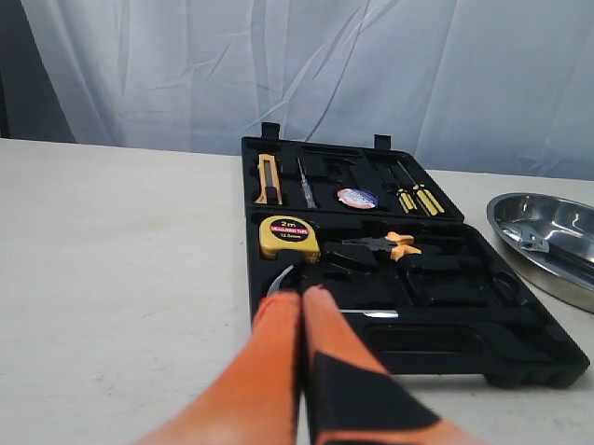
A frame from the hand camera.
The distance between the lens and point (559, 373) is 37 centimetres.
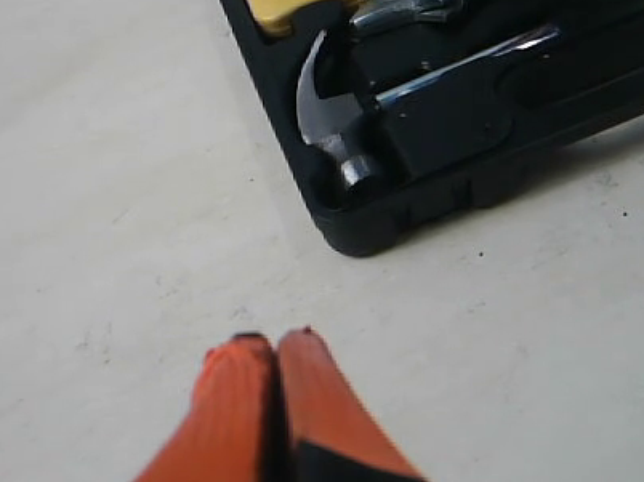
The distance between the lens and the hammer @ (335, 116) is 32 centimetres.
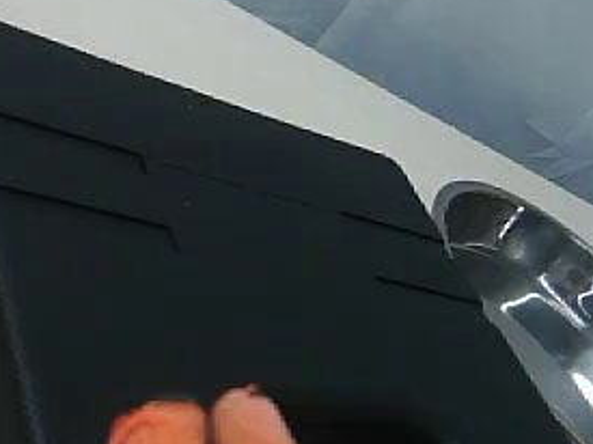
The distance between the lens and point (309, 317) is 39 centimetres.
